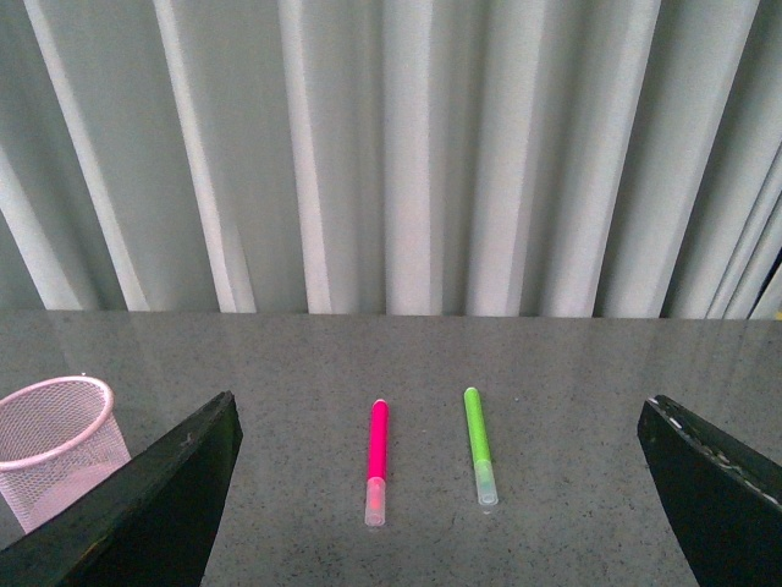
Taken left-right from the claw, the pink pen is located 2.0 cm to the left.
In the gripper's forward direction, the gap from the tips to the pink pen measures 25.8 cm.
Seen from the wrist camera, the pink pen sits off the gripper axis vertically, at 26.2 cm down.
